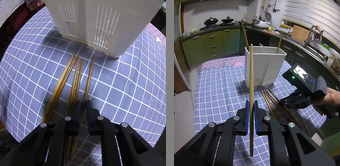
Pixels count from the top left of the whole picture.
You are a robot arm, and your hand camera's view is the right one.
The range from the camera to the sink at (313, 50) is 89 centimetres.
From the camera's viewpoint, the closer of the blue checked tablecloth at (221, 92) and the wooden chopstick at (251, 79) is the wooden chopstick.
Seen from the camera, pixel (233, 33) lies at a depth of 141 centimetres.
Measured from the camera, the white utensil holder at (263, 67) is 27 centimetres away.
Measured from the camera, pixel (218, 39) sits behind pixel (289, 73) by 112 centimetres.
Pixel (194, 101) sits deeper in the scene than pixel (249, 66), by 64 centimetres.
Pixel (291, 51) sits 83 centimetres from the camera.
